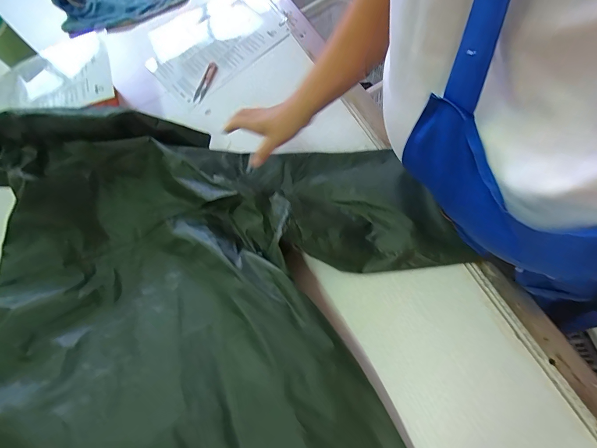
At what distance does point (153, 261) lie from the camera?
0.525 metres

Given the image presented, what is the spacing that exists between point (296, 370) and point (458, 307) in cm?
24.2

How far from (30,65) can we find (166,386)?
76.1cm

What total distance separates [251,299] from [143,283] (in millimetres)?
198

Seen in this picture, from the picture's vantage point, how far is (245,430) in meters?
0.382

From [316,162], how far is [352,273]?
0.660ft

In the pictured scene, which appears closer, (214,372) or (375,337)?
(214,372)

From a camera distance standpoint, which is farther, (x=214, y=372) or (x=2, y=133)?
(x=2, y=133)

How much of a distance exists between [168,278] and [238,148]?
1.021ft

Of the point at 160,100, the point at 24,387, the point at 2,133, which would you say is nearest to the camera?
the point at 24,387

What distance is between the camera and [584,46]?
0.156 metres

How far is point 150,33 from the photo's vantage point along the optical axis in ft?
3.086

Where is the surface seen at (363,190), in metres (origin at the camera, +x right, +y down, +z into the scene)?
(0.104, -0.054, 0.527)

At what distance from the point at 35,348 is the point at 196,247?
0.258m

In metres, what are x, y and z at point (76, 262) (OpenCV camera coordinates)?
(-0.354, 0.061, 0.525)

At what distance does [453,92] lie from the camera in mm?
218

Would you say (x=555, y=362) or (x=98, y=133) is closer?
(x=555, y=362)

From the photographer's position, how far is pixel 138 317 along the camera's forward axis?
484 mm

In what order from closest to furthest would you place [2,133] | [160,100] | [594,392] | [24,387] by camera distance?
[594,392]
[24,387]
[2,133]
[160,100]

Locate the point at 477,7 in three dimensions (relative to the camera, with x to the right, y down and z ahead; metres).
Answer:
(0.102, -0.124, 0.187)

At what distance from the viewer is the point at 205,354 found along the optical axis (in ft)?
1.388

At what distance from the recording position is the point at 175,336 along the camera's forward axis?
44.8 cm

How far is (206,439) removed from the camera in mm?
383
